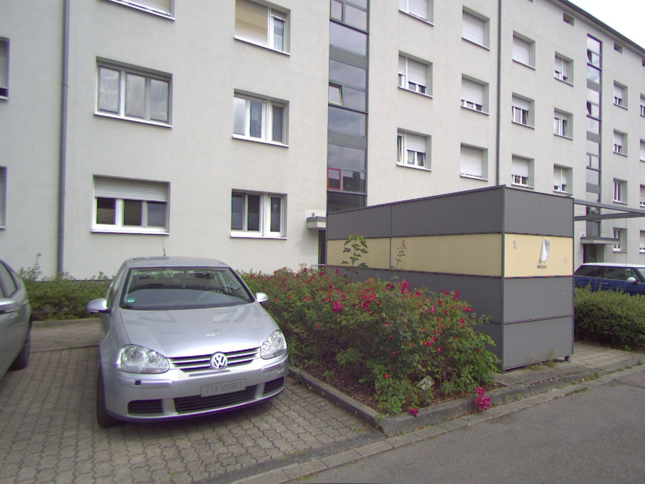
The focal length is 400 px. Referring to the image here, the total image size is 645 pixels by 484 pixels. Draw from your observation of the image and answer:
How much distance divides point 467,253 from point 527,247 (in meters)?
0.78

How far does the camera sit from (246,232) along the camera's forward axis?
1219cm

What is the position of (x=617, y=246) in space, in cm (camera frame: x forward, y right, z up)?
(2347, 1822, -27)

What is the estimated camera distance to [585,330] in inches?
276

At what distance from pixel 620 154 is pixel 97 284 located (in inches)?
1092

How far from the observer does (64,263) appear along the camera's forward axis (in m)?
9.73

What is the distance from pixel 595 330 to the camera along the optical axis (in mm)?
6917

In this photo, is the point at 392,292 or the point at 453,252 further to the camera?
the point at 453,252

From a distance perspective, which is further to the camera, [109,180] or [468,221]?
[109,180]

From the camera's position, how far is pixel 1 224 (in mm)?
9269

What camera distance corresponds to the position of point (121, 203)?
1061cm

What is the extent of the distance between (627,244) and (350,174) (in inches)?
777

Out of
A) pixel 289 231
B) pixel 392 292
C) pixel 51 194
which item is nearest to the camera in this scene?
pixel 392 292

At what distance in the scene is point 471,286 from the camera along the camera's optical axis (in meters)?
5.17

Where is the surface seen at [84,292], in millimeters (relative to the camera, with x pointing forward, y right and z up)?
(8384, -4835, -997)

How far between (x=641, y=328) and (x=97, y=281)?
35.9 ft

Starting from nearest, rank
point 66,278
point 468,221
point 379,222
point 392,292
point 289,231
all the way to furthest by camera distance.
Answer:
point 392,292 → point 468,221 → point 379,222 → point 66,278 → point 289,231

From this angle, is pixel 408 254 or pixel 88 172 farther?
pixel 88 172

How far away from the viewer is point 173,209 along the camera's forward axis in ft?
35.8

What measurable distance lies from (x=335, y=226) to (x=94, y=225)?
6314 mm

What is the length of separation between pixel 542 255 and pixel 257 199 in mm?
8805

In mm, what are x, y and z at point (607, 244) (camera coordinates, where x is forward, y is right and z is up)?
(22362, 16719, -144)

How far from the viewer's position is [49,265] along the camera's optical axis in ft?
31.5
